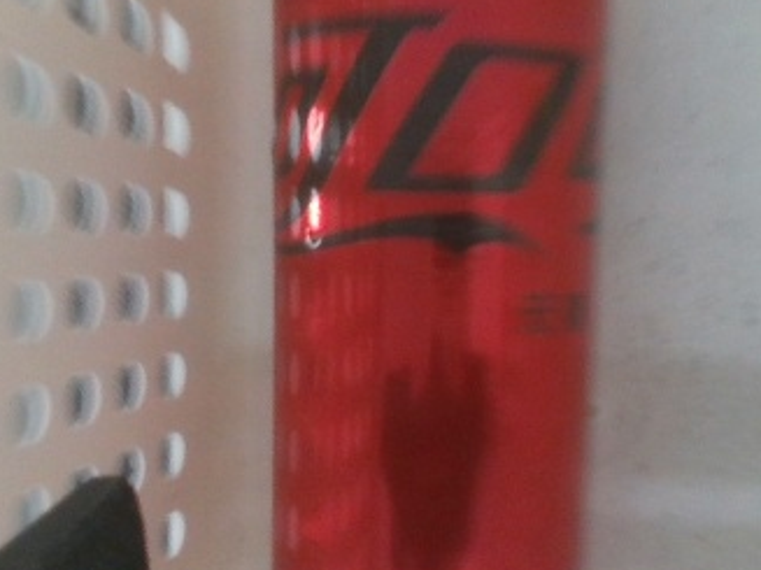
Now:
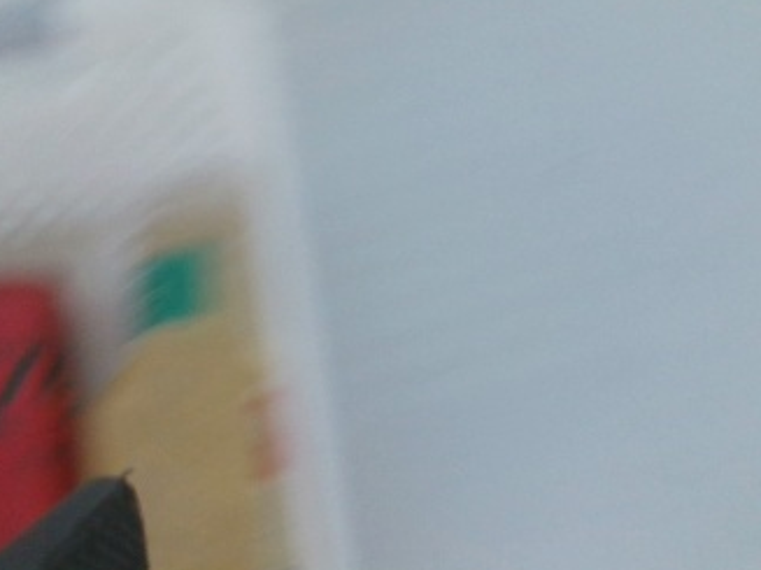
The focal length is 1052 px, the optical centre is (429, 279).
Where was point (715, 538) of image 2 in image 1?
out of view
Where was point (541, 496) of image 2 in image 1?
out of view
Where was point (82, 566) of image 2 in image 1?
on the gripper
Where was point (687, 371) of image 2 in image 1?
out of view
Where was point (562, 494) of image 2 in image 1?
out of view
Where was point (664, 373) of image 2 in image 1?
out of view
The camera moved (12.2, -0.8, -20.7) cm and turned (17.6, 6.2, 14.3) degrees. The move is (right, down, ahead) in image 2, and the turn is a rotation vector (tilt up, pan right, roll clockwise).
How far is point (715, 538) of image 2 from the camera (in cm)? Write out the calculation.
Same point in image 1: out of view, so can't triangulate
Depth by eye ≈ 40.6 cm
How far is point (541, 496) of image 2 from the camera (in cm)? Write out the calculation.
Same point in image 1: out of view, so can't triangulate
Depth by eye ≈ 41.2 cm
